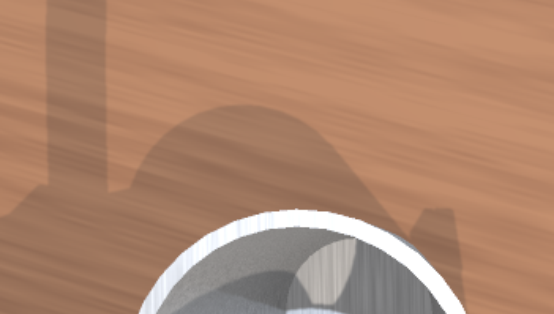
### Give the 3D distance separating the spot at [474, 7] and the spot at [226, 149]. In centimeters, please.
Best guess: 7.9cm.

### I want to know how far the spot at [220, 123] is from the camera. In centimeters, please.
The depth is 21.4cm.

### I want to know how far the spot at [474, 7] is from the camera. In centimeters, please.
Depth: 19.6cm.

